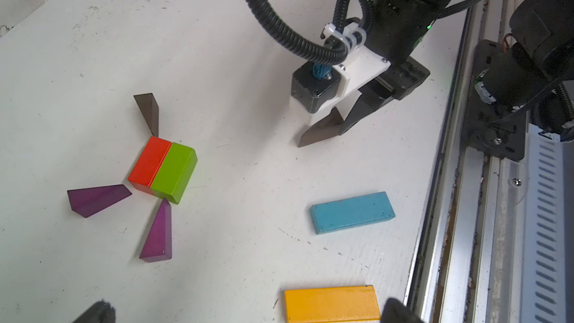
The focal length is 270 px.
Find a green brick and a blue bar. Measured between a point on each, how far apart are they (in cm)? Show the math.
Green brick: at (169, 182), depth ≈ 30.9 cm
Blue bar: at (365, 209), depth ≈ 30.8 cm
Gap in the image plane ≈ 22.5 cm
Depth gap = 30.9 - 30.8 = 0.1 cm
Distance = √(gap in the image plane² + depth gap²) = √(22.5² + 0.1²) = 22.5 cm
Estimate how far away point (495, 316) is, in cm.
27.1
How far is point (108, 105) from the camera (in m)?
0.395
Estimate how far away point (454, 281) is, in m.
0.288
